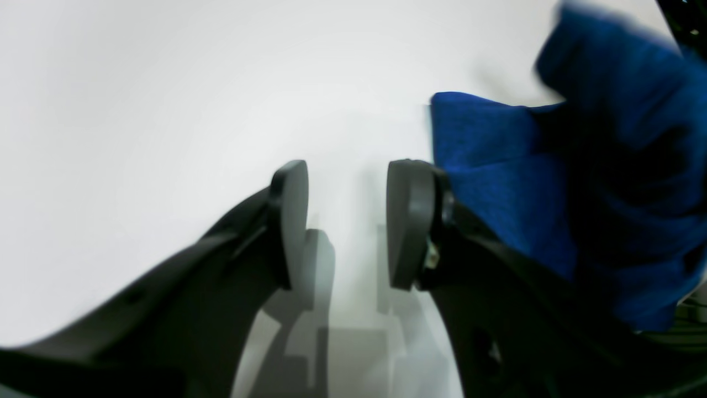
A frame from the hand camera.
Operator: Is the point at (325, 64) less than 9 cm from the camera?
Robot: No
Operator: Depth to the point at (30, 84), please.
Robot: About 11.2 cm.
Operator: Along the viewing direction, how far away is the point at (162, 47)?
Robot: 13.5 cm.
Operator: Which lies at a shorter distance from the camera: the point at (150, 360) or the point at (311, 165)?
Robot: The point at (150, 360) is in front.
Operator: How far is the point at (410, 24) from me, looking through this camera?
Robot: Somewhere near 20.6 cm.
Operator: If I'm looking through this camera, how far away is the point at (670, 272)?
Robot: The depth is 15.2 cm.
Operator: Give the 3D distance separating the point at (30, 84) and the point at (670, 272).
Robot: I get 30.0 cm.
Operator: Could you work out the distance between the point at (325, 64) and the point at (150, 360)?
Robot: Somewhere around 15.9 cm.
